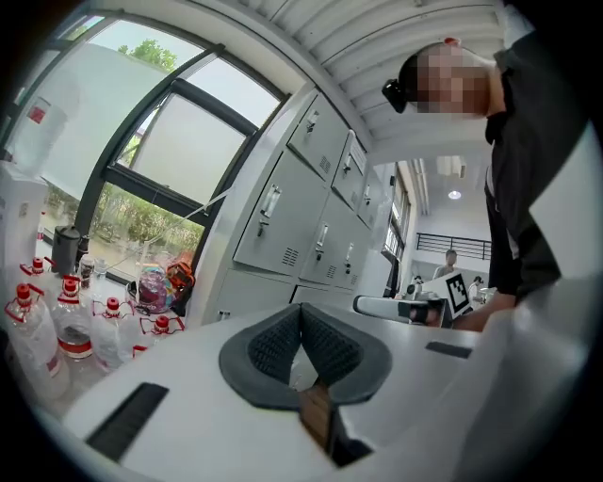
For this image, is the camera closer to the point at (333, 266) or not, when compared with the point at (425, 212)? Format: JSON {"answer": true}
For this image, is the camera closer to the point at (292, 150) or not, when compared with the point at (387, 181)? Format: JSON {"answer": true}
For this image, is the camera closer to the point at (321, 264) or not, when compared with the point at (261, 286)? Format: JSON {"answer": false}
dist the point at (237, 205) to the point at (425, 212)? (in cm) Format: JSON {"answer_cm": 787.1}
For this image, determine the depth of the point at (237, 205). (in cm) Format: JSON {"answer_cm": 49.4}
